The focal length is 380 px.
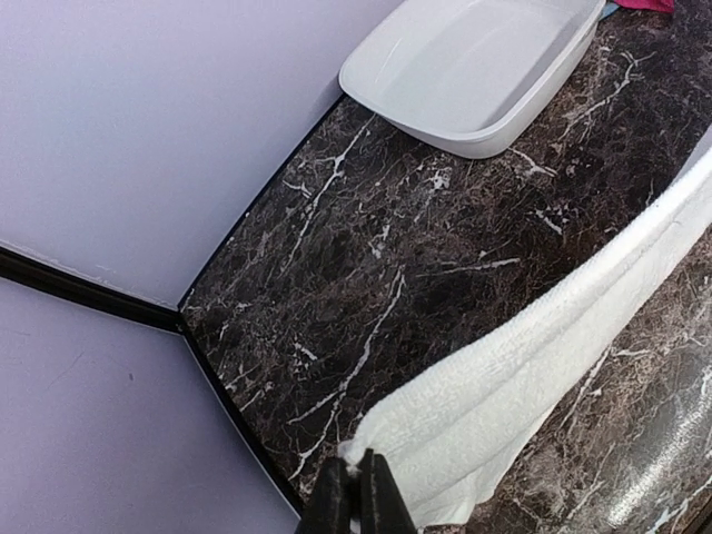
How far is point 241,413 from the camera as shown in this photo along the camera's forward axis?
0.478m

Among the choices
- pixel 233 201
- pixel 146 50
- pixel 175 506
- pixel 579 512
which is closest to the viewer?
pixel 579 512

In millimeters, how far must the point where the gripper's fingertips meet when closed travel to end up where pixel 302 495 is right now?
377

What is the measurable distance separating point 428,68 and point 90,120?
0.482m

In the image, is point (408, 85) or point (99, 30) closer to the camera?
point (99, 30)

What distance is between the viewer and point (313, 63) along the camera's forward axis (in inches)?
21.71

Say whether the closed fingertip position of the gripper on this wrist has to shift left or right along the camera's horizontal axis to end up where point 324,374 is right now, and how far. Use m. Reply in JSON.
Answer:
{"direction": "left", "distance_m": 0.029}

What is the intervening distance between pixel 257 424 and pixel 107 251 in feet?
1.122

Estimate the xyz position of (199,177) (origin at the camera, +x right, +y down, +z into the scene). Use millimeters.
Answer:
(-226, -140, 547)

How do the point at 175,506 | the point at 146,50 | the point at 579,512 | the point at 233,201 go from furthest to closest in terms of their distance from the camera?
the point at 233,201 > the point at 146,50 > the point at 175,506 > the point at 579,512

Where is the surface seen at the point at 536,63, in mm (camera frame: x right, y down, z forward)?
(261, -281, 428)

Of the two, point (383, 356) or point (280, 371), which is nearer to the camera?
point (383, 356)

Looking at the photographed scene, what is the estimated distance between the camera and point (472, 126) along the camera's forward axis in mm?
446

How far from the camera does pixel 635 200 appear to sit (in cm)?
32.2

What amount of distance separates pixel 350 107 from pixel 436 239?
283mm

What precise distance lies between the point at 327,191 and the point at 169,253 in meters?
0.281

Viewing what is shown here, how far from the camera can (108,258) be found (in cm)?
51.3

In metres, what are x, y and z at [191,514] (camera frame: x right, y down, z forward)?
(-0.162, 0.259, 0.321)

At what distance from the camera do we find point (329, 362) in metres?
0.441

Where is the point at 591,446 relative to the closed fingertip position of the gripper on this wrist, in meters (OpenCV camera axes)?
(0.224, 0.111, 0.184)

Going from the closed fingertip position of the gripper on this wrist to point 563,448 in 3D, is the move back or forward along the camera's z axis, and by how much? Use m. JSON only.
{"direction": "forward", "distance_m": 0.196}

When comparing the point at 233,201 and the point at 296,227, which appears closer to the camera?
the point at 296,227

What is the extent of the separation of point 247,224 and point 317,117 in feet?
0.715

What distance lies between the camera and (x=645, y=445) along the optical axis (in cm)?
24.9

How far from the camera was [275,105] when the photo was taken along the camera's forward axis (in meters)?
0.555

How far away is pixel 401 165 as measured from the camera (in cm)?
48.6

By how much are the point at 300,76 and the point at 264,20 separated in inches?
4.52
